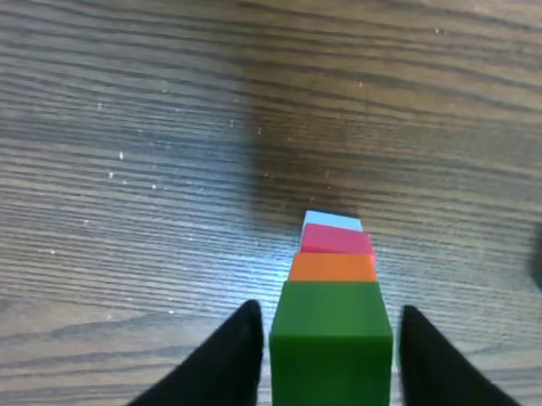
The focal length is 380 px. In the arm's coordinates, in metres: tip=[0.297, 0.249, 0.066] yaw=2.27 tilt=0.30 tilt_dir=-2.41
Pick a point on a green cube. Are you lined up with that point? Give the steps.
Green cube: at (330, 325)
Going straight down, the gripper lands at: (326, 323)
Error right in the image ≈ 0.001 m
Error up in the image ≈ 0.009 m
Image right, in the arm's axes = (cos(yaw), sin(yaw)) = (cos(2.27), sin(2.27)) = (-0.644, 0.765)
Image up, in the arm's axes = (-sin(yaw), cos(yaw)) = (-0.765, -0.644)
Move = error right * image right + error up * image up = 0.001 * (-0.644, 0.765) + 0.009 * (-0.765, -0.644) = (-0.008, -0.005) m
Goal = tip + move = (0.297, 0.249) + (-0.008, -0.005) = (0.289, 0.244) m
Length of the move = sqrt((-0.008)^2 + (-0.005)^2) = 0.009 m
Lined up (within 0.02 m)? 0.009 < 0.02, so yes
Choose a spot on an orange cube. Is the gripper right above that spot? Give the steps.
Orange cube: at (332, 266)
Going straight down, the gripper lands at: (326, 323)
Error right in the image ≈ 0.001 m
Error up in the image ≈ 0.011 m
Image right, in the arm's axes = (cos(yaw), sin(yaw)) = (cos(2.27), sin(2.27)) = (-0.644, 0.765)
Image up, in the arm's axes = (-sin(yaw), cos(yaw)) = (-0.765, -0.644)
Move = error right * image right + error up * image up = 0.001 * (-0.644, 0.765) + 0.011 * (-0.765, -0.644) = (-0.009, -0.006) m
Goal = tip + move = (0.297, 0.249) + (-0.009, -0.006) = (0.288, 0.243) m
Length of the move = sqrt((-0.009)^2 + (-0.006)^2) = 0.011 m
Lined up (within 0.02 m)? 0.011 < 0.02, so yes
